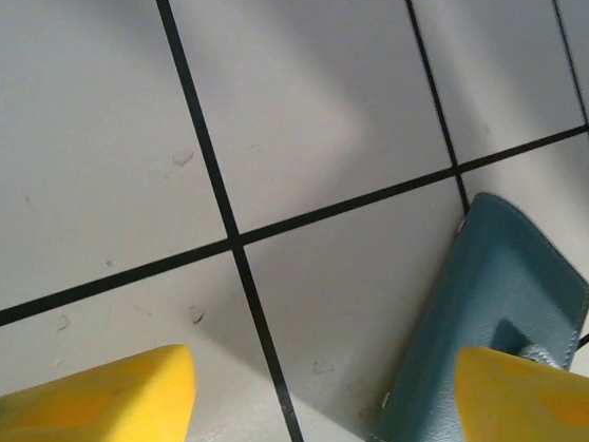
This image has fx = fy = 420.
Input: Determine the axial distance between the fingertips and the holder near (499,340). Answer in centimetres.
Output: 4.8 cm or so.
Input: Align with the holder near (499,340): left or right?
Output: Pretty sure it's right.
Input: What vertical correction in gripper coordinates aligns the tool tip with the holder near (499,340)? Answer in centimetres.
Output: Shift 3.8 cm down.
